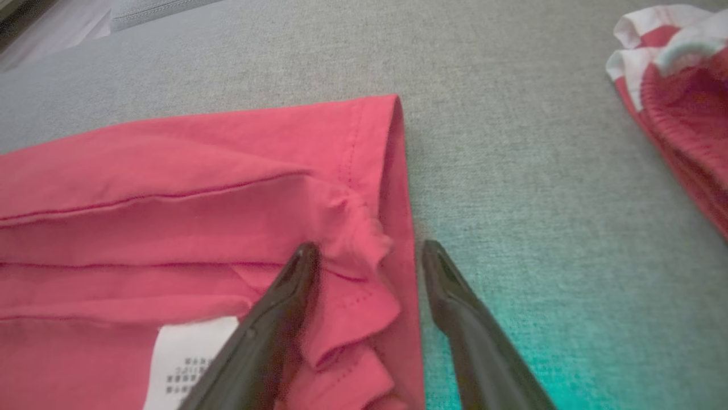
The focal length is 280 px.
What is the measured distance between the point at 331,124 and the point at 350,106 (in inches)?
0.44

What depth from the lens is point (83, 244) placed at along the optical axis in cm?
11.0

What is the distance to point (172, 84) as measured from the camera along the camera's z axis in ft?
0.558

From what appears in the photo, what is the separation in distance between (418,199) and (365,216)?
29mm

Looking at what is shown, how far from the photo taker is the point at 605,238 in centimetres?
9.1

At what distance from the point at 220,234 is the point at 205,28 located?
0.201m

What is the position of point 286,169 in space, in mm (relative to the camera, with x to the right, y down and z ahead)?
(-26, -19, 95)

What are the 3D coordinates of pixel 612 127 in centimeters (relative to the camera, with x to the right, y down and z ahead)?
(9.9, -4.0, 10.8)

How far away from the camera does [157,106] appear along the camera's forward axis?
0.528 feet

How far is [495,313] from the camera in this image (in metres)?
0.087

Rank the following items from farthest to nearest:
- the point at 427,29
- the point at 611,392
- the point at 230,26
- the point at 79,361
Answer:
the point at 230,26 > the point at 427,29 > the point at 79,361 > the point at 611,392

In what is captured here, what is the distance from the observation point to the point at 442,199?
0.345 feet

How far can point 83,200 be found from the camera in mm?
105

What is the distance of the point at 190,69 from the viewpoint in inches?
6.92

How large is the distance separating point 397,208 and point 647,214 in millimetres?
85

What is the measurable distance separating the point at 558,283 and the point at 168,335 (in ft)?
0.407

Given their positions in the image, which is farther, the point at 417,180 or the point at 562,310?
the point at 417,180

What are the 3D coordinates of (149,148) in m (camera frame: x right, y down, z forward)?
(-0.090, -0.033, 0.116)

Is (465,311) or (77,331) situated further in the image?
(77,331)

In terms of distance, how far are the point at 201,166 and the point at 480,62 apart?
134 millimetres

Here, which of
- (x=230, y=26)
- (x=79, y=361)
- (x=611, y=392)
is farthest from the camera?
(x=230, y=26)

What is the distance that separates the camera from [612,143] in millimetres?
105

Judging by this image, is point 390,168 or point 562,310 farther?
point 390,168
